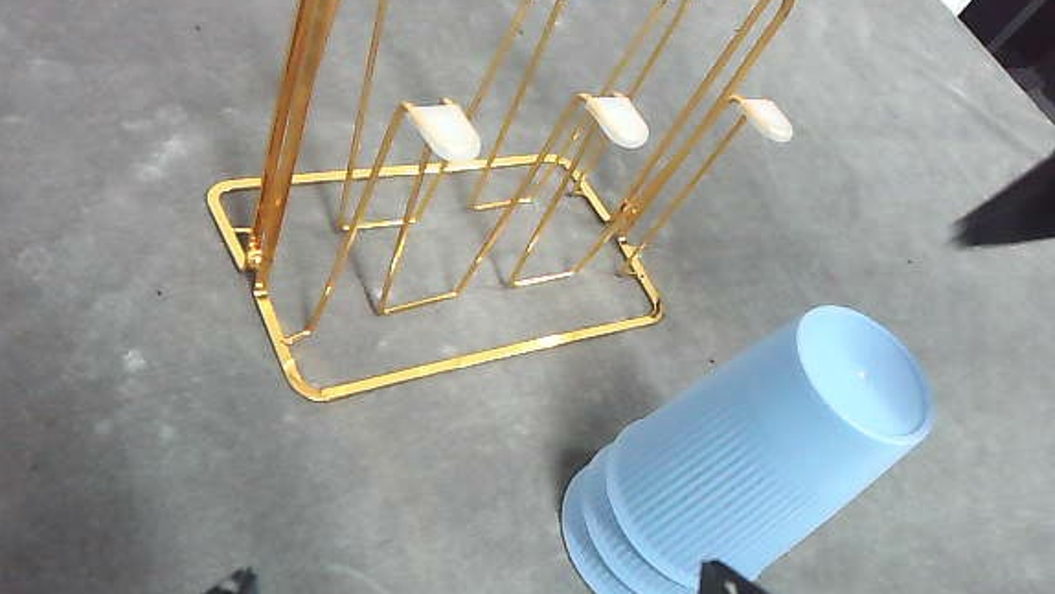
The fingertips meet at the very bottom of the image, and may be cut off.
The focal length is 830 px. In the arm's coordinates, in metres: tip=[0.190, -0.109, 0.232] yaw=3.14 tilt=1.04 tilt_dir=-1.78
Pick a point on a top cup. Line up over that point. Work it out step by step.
Top cup: at (798, 436)
Where the gripper would land: below the image
Error right in the image ≈ 0.141 m
Error up in the image ≈ 0.107 m
Image right, in the arm's axes = (cos(yaw), sin(yaw)) = (cos(3.14), sin(3.14)) = (-1.000, 0.002)
Image up, in the arm's axes = (-sin(yaw), cos(yaw)) = (-0.002, -1.000)
Move = error right × image right + error up × image up = 0.141 × (-1.000, 0.002) + 0.107 × (-0.002, -1.000) = (-0.141, -0.107) m
Goal = tip + move = (0.190, -0.109) + (-0.141, -0.107) = (0.049, -0.216) m
Distance to move = √((-0.141)² + (-0.107)²) = 0.177 m
Lined up before moving (within 0.02 m)? 0.177 ≥ 0.02, so no
